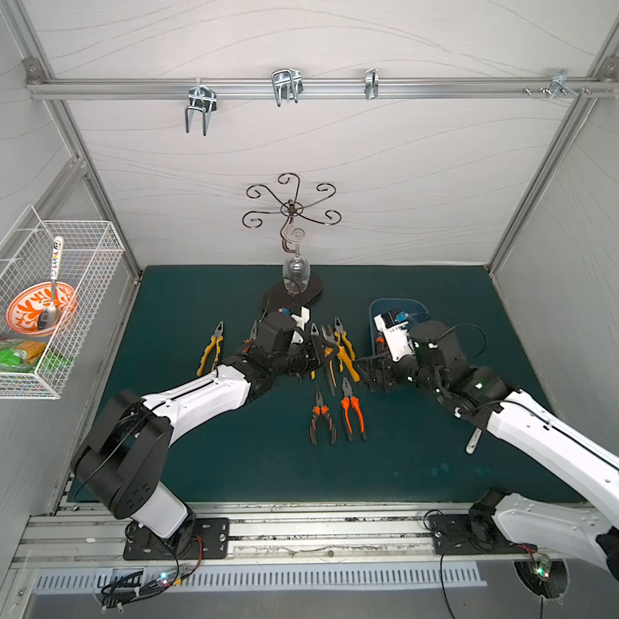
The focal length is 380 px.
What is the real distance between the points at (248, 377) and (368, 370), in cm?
21.8
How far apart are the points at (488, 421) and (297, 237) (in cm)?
52.7
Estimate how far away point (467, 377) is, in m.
0.58
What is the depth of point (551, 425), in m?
0.49
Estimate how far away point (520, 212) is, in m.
1.09
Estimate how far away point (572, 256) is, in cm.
90.7
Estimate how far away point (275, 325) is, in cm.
67.7
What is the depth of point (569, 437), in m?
0.48
